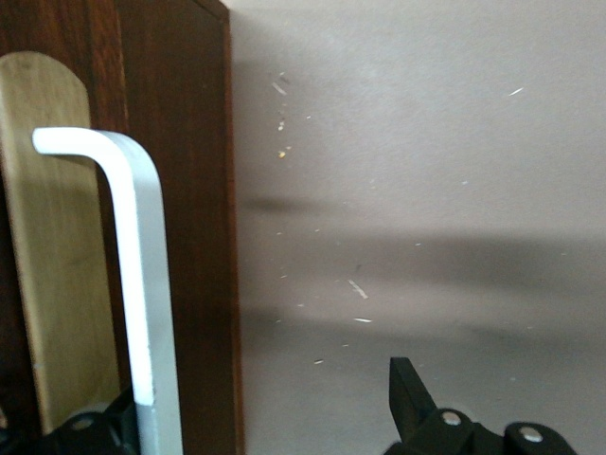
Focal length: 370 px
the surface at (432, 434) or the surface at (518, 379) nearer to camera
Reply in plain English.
That's the surface at (432, 434).
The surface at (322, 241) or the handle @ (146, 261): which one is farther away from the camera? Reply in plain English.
the surface at (322, 241)
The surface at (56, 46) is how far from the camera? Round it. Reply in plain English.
13 cm, roughly.
